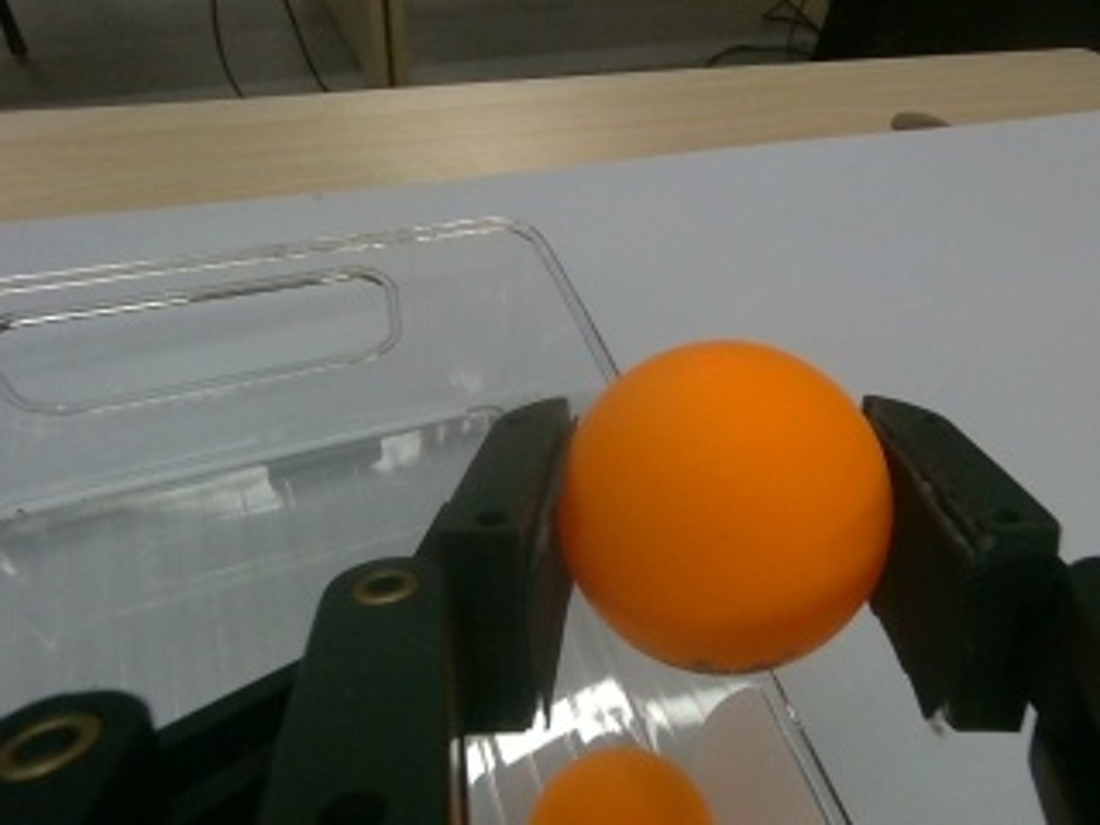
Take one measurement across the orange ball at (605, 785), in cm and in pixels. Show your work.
Actual span ≈ 3.1 cm
Edge pixels: (548, 785), (692, 785)
Span in pixels = 692 - 548 = 144 px
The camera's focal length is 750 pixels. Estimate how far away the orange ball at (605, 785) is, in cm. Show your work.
Depth = focal length · actual span / span in pixels = 750 · 3.1 / 144 = 16.1 cm
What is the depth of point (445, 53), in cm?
161.9
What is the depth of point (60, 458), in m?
0.206
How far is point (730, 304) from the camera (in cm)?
30.0
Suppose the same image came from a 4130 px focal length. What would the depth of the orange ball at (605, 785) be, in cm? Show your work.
Depth = focal length · actual span / span in pixels = 4130 · 3.1 / 144 = 88.9 cm
